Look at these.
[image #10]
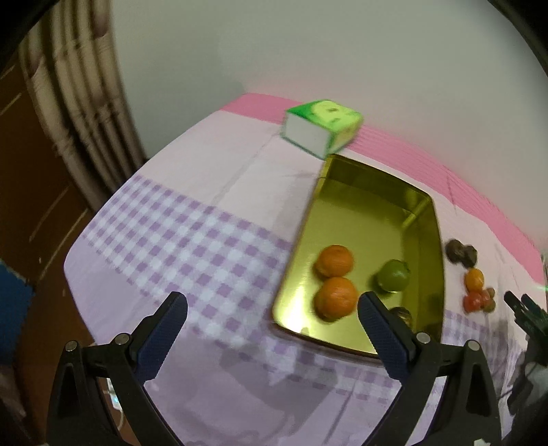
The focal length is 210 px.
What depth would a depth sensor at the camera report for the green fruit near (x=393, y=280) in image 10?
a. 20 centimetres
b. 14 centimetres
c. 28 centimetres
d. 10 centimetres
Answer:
a.
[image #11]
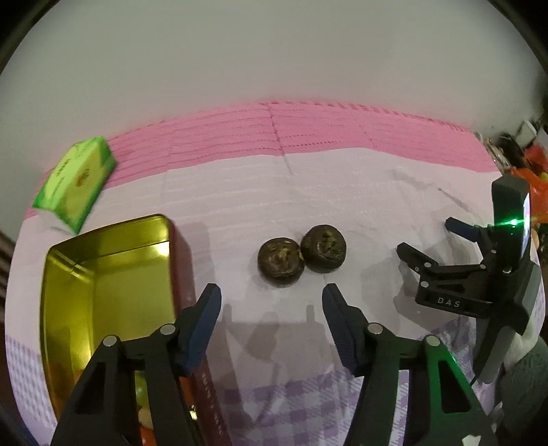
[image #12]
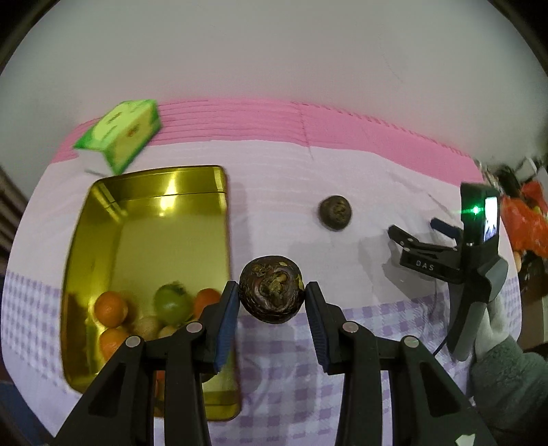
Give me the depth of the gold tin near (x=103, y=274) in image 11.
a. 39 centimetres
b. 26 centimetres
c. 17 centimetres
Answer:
c.
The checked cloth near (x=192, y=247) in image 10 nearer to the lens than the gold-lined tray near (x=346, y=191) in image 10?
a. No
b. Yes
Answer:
b.
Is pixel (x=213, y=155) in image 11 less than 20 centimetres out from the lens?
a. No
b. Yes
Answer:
a.
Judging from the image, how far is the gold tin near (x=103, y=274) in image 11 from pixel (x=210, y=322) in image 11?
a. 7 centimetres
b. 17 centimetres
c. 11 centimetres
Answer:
b.
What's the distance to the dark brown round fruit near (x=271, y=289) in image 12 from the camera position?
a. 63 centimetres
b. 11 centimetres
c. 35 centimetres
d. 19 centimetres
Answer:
b.
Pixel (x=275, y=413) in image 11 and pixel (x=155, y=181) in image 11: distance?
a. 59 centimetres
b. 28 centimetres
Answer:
b.
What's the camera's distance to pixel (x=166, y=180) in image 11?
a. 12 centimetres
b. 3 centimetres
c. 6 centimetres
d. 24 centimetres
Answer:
d.
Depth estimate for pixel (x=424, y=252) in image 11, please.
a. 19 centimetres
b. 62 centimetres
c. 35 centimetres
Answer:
a.
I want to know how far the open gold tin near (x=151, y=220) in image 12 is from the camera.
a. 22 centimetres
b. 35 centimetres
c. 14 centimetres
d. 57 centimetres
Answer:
a.
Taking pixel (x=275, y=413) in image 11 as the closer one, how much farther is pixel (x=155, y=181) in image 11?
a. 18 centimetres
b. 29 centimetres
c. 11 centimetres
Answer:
c.
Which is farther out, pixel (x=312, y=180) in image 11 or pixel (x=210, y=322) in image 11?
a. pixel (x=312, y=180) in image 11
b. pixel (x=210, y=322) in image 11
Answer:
a.
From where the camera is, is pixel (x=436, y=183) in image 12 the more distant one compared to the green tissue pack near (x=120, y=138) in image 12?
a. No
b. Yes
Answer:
b.
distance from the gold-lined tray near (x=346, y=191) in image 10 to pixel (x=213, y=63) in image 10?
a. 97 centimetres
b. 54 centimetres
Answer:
b.
